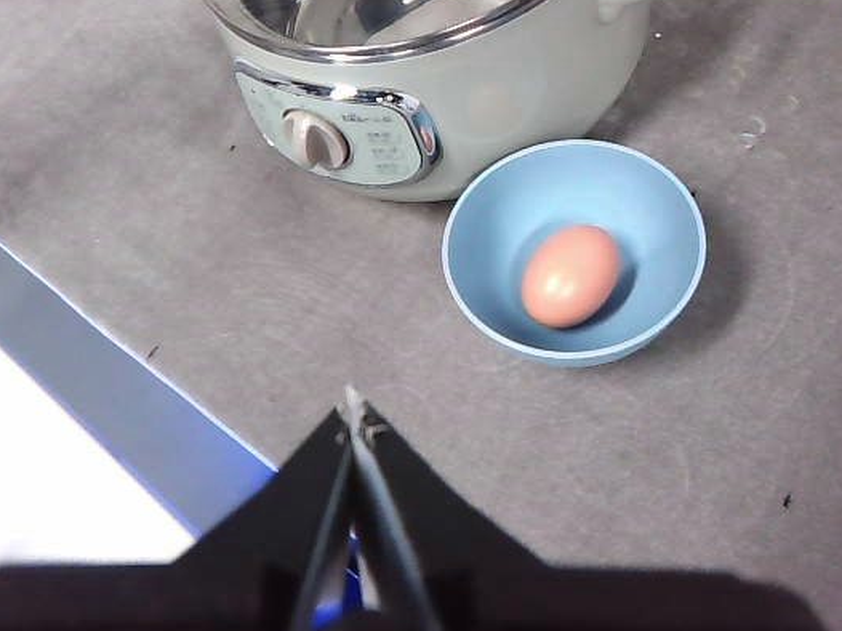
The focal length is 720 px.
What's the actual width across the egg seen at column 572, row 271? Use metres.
In reality, the egg seen at column 572, row 271 is 0.057 m wide.
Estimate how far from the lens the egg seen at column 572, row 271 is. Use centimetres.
The estimated depth of the egg seen at column 572, row 271 from the camera is 35.7 cm.
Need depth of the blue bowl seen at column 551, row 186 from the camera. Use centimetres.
From the lens, the blue bowl seen at column 551, row 186 is about 38.7 cm away.
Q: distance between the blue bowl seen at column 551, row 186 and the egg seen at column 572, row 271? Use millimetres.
The vector from the blue bowl seen at column 551, row 186 to the egg seen at column 572, row 271 has a length of 55 mm.
